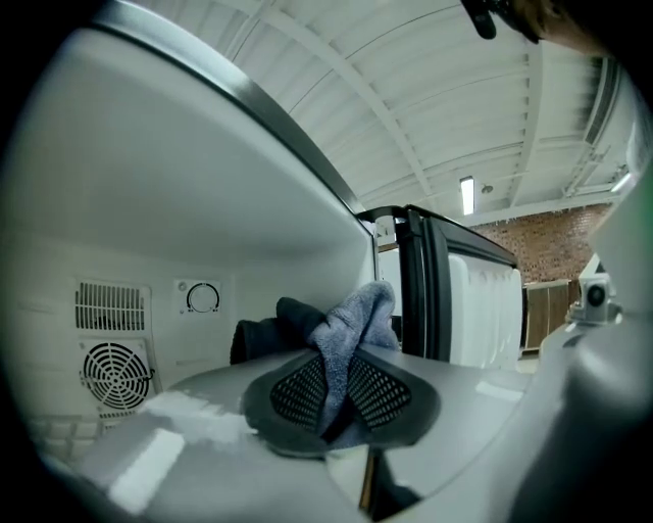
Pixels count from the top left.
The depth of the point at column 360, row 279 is 12.8 cm.
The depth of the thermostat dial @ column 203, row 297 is 17.2 cm.
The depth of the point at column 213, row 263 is 17.3 cm.
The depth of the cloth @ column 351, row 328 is 9.8 cm.
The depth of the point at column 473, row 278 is 15.0 cm.
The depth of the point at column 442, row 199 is 244.7 cm.
